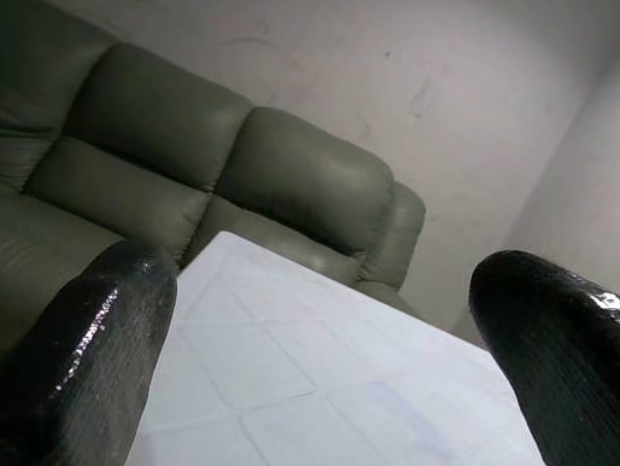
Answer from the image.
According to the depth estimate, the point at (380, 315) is 77.2 centimeters from the camera.
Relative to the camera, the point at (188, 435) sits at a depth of 31.5 centimeters.
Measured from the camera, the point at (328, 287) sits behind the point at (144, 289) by 70.3 centimeters.
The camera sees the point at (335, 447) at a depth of 38.3 centimeters.
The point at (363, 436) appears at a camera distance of 41.6 centimeters.
